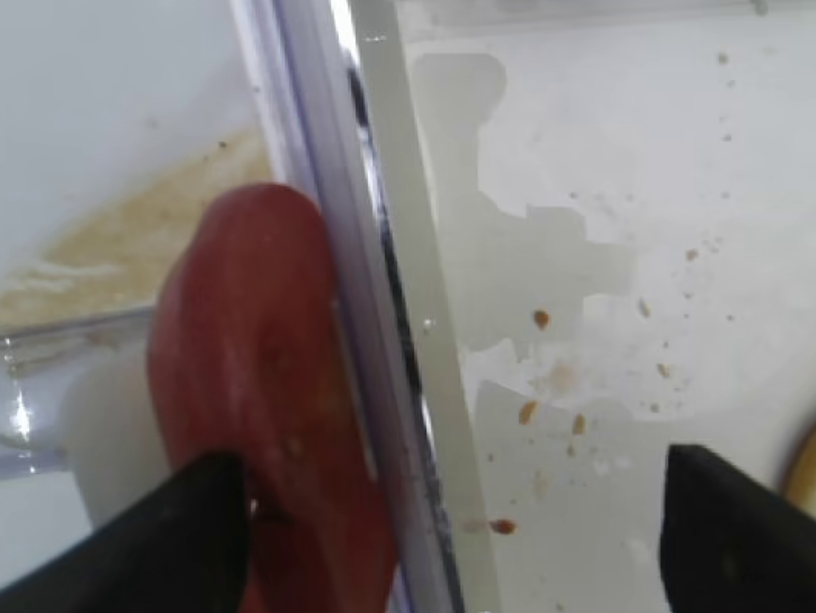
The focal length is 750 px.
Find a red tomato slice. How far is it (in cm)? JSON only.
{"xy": [244, 359], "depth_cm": 11.6}
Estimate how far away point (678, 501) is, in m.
0.111
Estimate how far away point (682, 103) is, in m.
0.163
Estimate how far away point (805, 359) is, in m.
0.180
